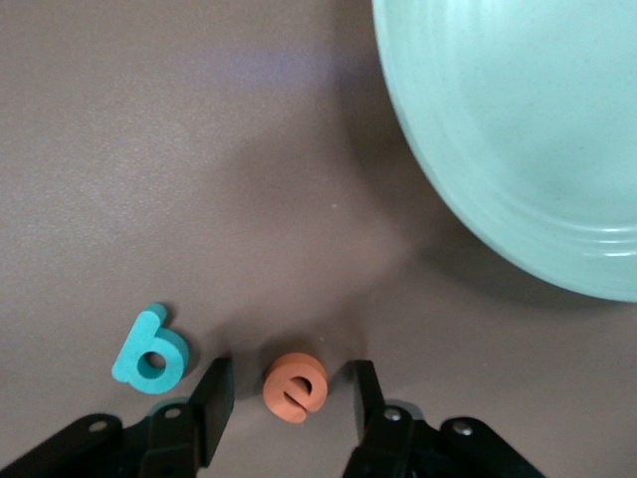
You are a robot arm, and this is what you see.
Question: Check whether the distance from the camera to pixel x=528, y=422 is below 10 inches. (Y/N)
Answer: Y

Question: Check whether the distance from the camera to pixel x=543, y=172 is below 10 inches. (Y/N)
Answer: Y

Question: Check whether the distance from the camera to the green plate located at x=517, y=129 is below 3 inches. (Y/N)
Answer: N

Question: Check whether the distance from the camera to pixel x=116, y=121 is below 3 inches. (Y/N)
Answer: N

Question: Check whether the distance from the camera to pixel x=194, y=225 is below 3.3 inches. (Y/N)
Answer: N

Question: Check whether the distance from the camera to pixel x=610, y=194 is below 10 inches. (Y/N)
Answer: Y

